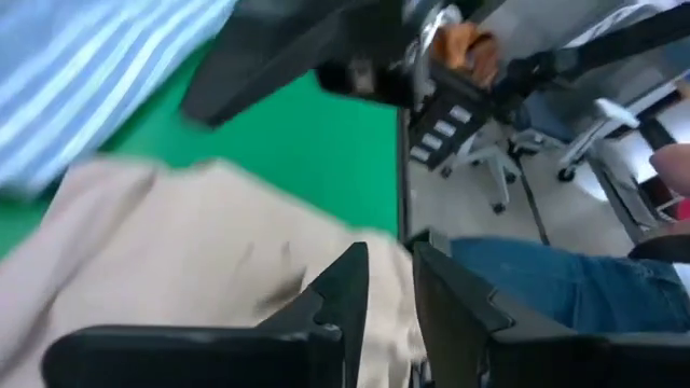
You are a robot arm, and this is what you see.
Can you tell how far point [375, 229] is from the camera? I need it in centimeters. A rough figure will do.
Its depth is about 38 cm.
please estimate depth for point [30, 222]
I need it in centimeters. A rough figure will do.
Estimated at 23 cm.
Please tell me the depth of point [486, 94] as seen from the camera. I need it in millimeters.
It's about 711 mm away.
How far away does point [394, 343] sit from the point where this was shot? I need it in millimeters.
The depth is 273 mm.
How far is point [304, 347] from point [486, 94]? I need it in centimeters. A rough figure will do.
It's about 77 cm.
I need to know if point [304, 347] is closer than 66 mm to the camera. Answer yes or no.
Yes.
